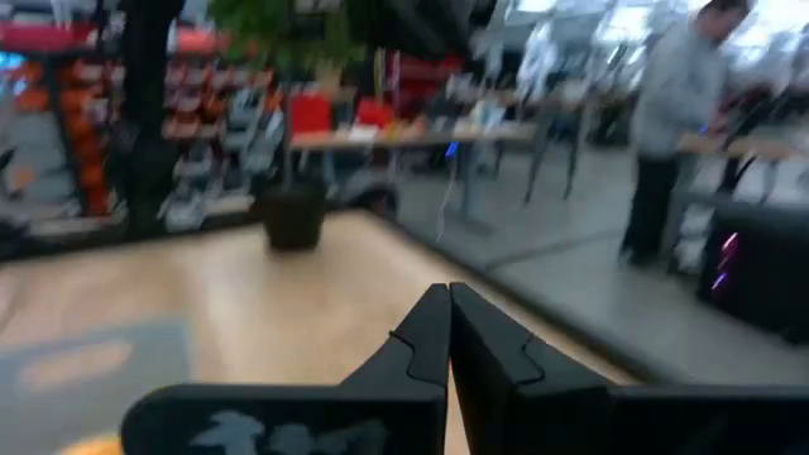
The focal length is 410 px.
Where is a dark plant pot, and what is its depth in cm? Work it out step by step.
Location: (291, 206)
Endpoints: (259, 216), (324, 216)
Apparent size = 324 - 259 = 65 px
Real size: about 9.0 cm
Distance from the camera = focal length * real size / apparent size = 410 * 9.0 / 65 = 56.8 cm
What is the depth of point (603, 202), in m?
4.20
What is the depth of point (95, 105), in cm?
220.7
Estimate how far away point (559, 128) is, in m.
4.59
